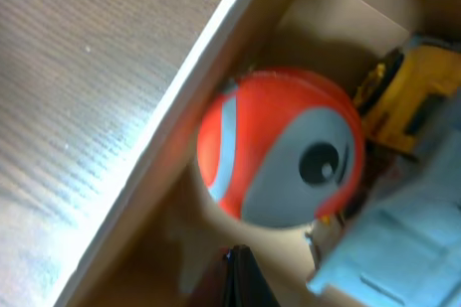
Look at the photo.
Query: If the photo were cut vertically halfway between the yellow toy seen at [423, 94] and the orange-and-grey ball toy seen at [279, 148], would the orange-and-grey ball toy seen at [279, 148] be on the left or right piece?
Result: left
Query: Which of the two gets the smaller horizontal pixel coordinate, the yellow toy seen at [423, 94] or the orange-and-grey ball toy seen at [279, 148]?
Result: the orange-and-grey ball toy
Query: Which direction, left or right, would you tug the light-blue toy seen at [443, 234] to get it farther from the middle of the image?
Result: right
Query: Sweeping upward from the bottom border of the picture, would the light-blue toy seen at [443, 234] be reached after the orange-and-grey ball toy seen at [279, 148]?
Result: no
